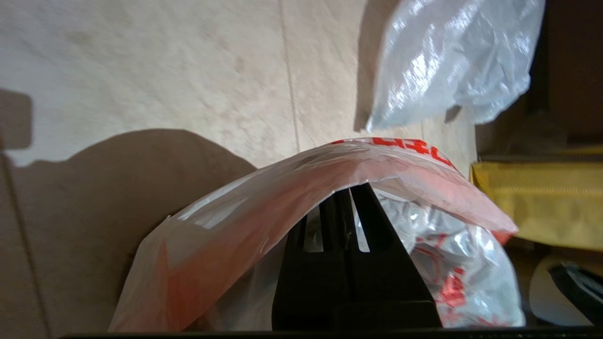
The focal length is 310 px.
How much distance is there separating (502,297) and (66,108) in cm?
37.7

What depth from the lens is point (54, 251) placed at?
0.282 metres

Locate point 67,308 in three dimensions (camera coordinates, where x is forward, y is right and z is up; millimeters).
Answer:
(291, -224, -130)

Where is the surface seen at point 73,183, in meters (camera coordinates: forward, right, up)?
(0.287, -0.216, -0.010)

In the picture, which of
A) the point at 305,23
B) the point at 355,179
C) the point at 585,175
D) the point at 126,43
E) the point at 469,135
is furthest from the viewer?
the point at 469,135

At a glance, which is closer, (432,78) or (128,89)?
(128,89)

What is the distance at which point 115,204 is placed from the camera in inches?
12.10

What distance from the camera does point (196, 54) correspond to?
0.344 m

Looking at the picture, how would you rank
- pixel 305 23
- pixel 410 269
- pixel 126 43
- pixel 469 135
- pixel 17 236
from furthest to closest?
pixel 469 135, pixel 305 23, pixel 126 43, pixel 17 236, pixel 410 269

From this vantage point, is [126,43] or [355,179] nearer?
[355,179]

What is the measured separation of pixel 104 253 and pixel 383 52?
1.436ft

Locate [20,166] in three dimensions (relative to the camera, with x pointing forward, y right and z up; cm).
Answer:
(26.6, -24.6, 0.6)

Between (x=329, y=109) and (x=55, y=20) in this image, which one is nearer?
(x=55, y=20)

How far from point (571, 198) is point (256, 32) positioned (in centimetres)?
64.6

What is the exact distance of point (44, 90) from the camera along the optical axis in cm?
27.2

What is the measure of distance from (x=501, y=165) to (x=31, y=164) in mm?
786

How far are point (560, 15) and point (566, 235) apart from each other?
1.837 feet

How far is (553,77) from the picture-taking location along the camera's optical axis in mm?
804

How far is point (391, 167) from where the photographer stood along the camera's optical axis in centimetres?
12.6

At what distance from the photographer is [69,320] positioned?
29.3 cm

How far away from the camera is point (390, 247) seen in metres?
0.089

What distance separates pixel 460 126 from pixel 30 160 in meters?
0.723

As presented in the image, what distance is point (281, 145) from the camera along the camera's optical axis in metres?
0.415
